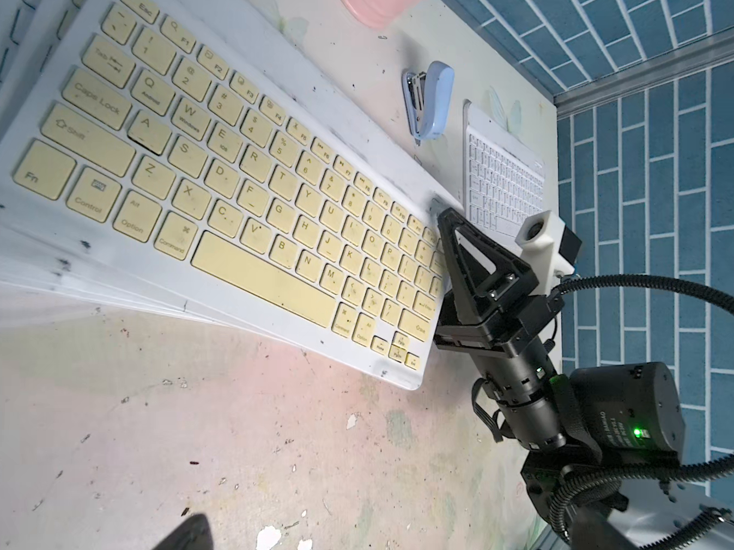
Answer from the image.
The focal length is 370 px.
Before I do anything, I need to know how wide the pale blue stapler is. 43 mm.
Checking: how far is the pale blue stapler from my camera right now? 335 mm.
